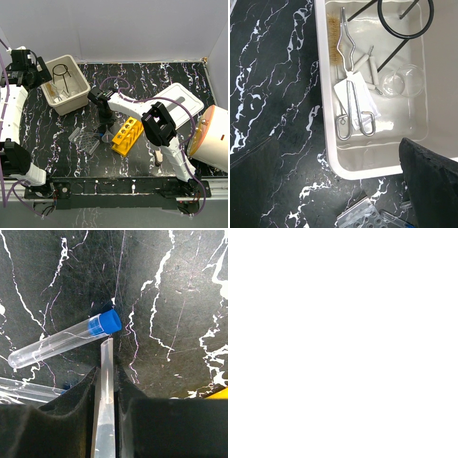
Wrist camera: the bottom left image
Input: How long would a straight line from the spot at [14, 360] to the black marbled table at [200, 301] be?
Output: ~12.8 cm
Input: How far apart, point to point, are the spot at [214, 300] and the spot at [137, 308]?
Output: I get 4.3 cm.
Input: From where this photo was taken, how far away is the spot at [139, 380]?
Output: About 16.0 cm from the camera.
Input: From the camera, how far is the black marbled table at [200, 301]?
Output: 11.4 cm, roughly.
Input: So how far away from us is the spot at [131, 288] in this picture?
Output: 11.2 cm from the camera.
